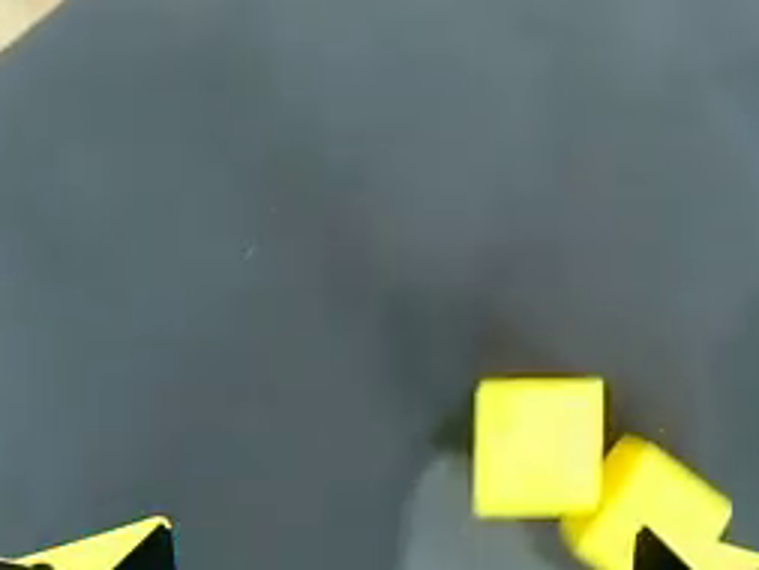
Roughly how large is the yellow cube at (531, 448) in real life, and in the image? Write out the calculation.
Physical span ≈ 3.1 cm
Edge pixels: (475, 448), (601, 448)
Span in pixels = 601 − 475 = 126 px
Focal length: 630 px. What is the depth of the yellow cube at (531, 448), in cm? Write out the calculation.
Distance from the camera = focal length × physical span ÷ span in pixels = 630 × 3.1 ÷ 126 = 15.5 cm
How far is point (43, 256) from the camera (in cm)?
19.6
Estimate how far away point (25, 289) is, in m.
0.195
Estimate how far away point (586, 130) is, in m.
0.186
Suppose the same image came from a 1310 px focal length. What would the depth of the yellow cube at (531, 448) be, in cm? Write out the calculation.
Distance from the camera = focal length × physical span ÷ span in pixels = 1310 × 3.1 ÷ 126 = 32.2 cm
